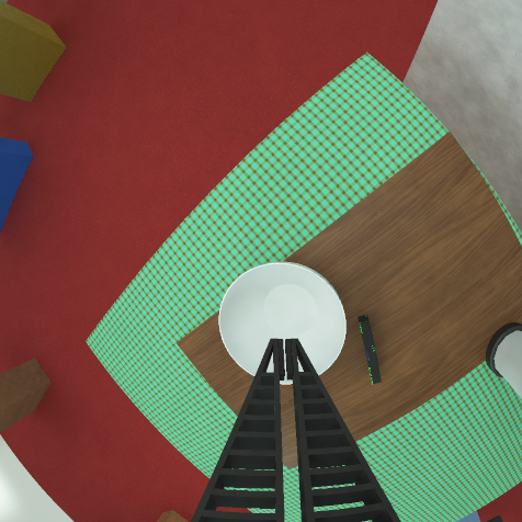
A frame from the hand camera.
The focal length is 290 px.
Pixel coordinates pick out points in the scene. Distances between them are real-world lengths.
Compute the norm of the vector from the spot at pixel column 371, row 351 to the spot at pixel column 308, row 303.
4.4 inches
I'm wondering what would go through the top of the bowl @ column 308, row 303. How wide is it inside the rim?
6.1 inches
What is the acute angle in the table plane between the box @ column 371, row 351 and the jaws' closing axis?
73°
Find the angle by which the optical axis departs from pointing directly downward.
16°
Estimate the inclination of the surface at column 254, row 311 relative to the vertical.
50°
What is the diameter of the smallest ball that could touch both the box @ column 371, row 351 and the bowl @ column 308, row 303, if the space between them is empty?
1.2 inches
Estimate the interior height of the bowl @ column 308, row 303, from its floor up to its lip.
2.9 inches
